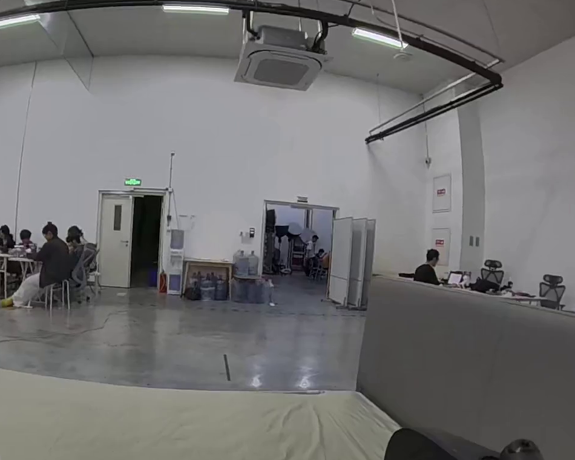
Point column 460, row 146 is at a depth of 747 centimetres.
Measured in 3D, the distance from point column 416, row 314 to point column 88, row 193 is 713 centimetres.
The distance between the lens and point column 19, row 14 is 257 centimetres.
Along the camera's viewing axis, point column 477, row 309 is 88 centimetres out.
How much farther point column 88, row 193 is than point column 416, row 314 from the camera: 531 centimetres.
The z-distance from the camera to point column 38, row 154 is 611 centimetres.
